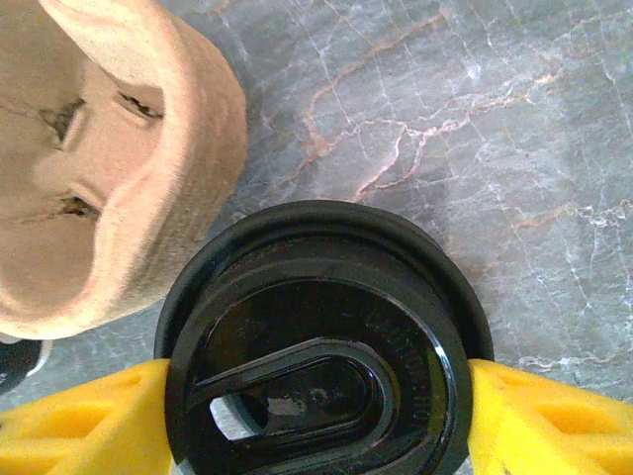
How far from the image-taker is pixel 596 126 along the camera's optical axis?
0.136 meters

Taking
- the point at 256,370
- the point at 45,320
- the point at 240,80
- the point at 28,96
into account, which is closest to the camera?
the point at 256,370

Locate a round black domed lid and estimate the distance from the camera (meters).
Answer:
[316, 336], 0.087 meters

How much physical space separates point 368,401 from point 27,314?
100mm

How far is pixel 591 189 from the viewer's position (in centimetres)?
13.7

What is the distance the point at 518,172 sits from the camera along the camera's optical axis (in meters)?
0.142

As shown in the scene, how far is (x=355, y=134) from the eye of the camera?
0.505 feet

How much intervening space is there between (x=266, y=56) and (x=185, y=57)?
0.233 feet

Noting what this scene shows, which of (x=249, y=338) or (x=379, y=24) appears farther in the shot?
(x=379, y=24)

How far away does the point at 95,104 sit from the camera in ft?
0.482

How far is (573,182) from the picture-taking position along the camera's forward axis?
0.455 feet

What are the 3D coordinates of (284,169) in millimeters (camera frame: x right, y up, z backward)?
(-15, 27, -162)

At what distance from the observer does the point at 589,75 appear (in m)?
0.135

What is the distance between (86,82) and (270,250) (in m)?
0.115

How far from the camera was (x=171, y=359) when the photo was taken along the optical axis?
0.085 m

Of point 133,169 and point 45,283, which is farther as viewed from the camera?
point 133,169

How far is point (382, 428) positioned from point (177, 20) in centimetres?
11.4

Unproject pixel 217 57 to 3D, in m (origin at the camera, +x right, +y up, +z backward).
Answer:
(-0.030, 0.051, -0.111)
